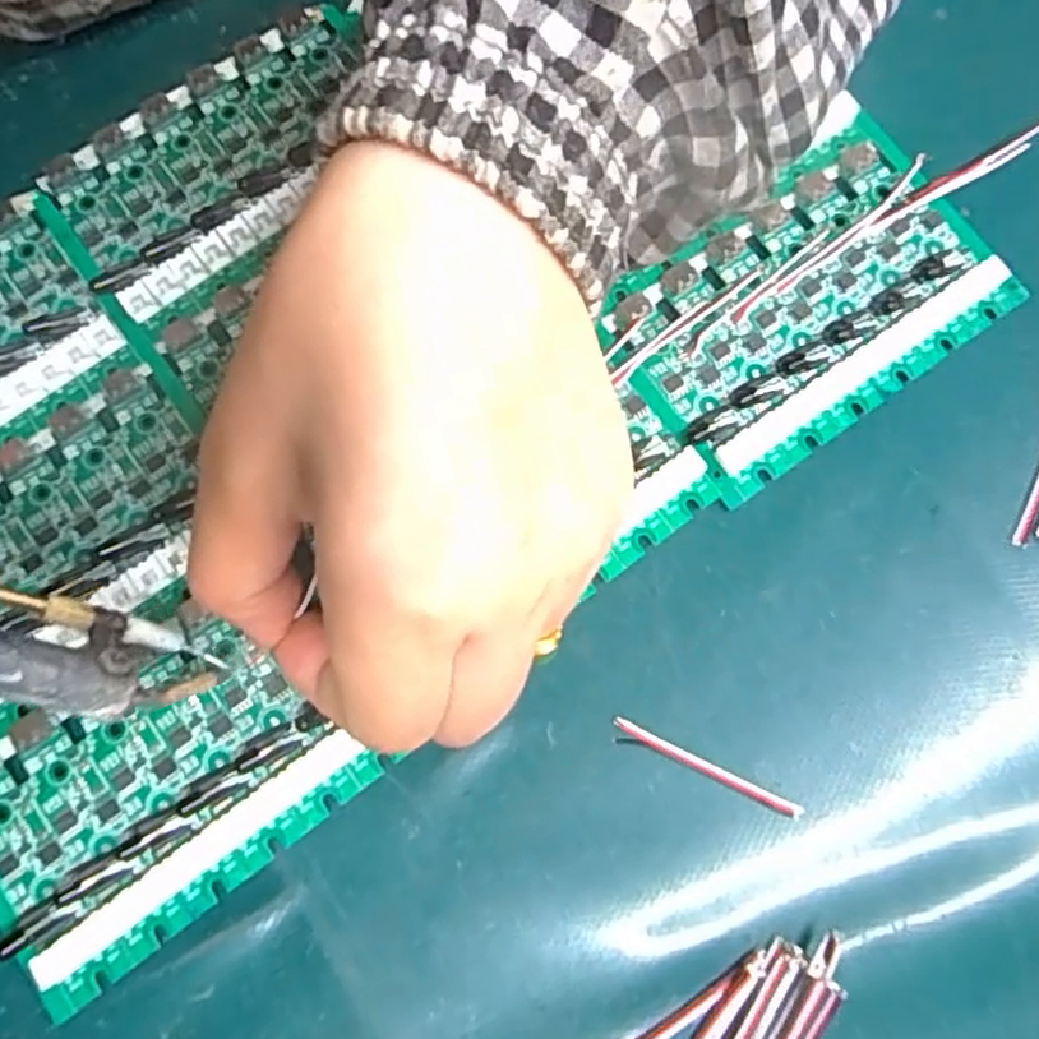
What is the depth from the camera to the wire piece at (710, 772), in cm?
20.5
